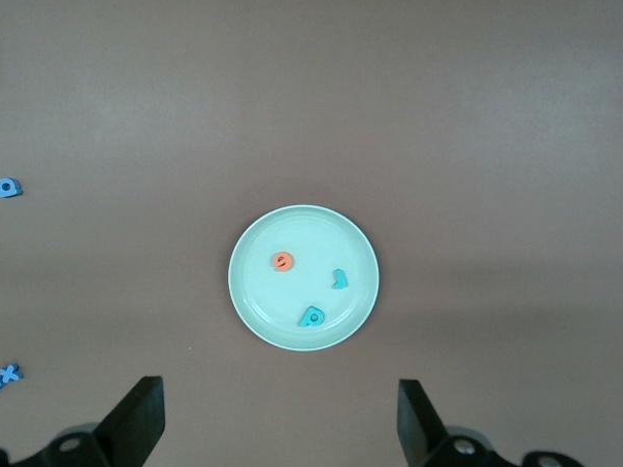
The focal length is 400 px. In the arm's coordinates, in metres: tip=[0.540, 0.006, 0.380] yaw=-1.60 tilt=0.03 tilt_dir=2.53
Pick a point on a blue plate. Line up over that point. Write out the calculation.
Blue plate: pixel (304, 307)
Where the gripper would land: (304, 247)
Offset right in the image ≈ -0.002 m
Offset up in the image ≈ -0.084 m
Image right, in the arm's axes = (cos(yaw), sin(yaw)) = (cos(-1.60), sin(-1.60)) = (-0.029, -1.000)
Image up, in the arm's axes = (-sin(yaw), cos(yaw)) = (1.000, -0.029)
Move = offset right * image right + offset up * image up = -0.002 * (-0.029, -1.000) + (-0.084) * (1.000, -0.029) = (-0.084, 0.004) m
New position = tip + move = (0.540, 0.006) + (-0.084, 0.004) = (0.456, 0.010) m
Distance to move = sqrt((-0.084)^2 + 0.004^2) = 0.084 m
Lined up before moving (within 0.02 m)? 0.084 >= 0.02, so no
